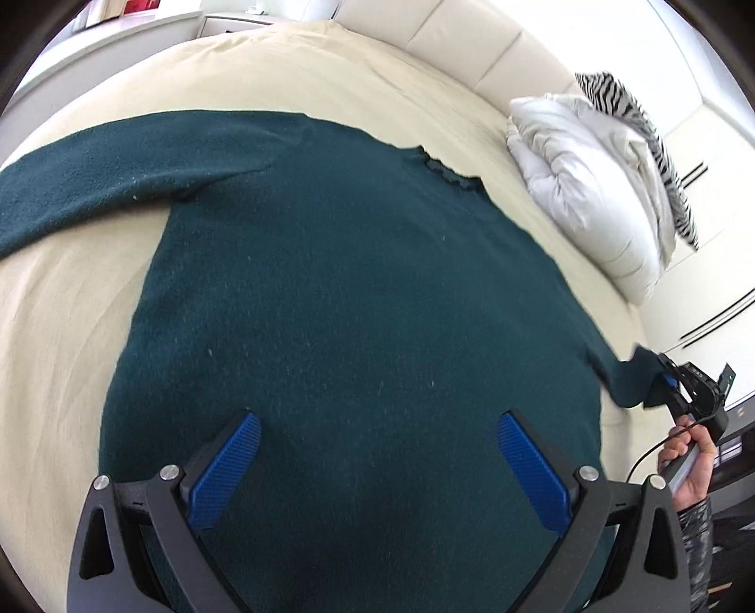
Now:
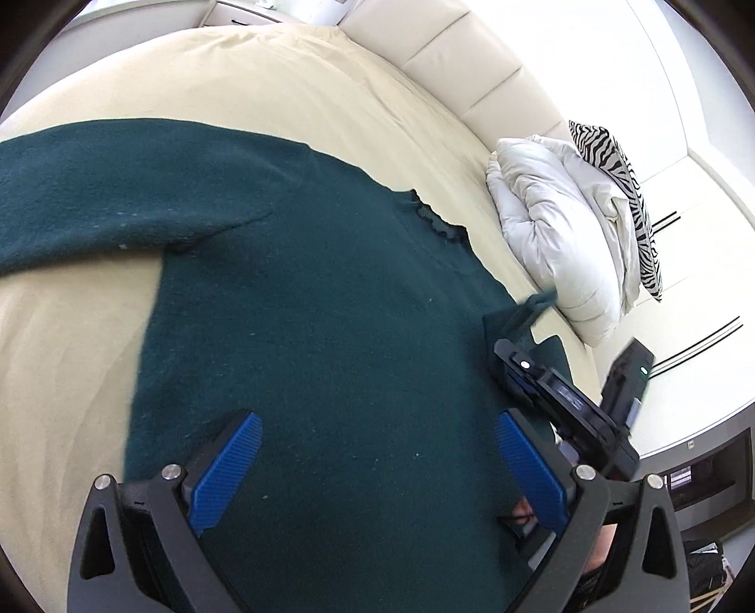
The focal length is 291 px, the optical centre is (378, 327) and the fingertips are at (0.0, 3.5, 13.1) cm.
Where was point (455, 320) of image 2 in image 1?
[475, 260]
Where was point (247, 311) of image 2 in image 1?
[244, 240]
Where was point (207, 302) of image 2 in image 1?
[207, 234]
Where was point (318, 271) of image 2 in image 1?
[316, 208]
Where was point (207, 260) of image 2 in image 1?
[208, 204]
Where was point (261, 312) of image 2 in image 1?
[258, 240]
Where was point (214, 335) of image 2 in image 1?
[212, 259]
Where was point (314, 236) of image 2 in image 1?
[312, 182]
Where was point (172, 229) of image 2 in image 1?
[176, 180]
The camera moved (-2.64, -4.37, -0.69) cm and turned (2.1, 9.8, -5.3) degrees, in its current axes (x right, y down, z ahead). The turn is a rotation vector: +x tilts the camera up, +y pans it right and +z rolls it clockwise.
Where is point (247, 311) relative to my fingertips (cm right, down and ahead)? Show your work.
In image 1: (244, 240)
Lens distortion: too large to triangulate
Estimated depth ≈ 14.1 cm
Right of the camera ≈ -6.9 cm
Down from the camera ≈ -0.8 cm
Offset = (right, down, depth) - fingertips = (-6.9, -0.8, 14.1) - (0.0, 3.5, 13.1) = (-6.9, -4.3, 1.0) cm
If I closed now, would that point be between the fingertips? no
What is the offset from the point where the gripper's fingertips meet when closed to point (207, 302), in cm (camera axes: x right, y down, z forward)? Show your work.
In image 1: (207, 234)
Lens distortion: too large to triangulate
Estimated depth ≈ 12.7 cm
Right of the camera ≈ -8.6 cm
Down from the camera ≈ -1.3 cm
Offset = (right, down, depth) - fingertips = (-8.6, -1.3, 12.7) - (0.0, 3.5, 13.1) = (-8.6, -4.8, -0.4) cm
If I closed now, would that point be between the fingertips? no
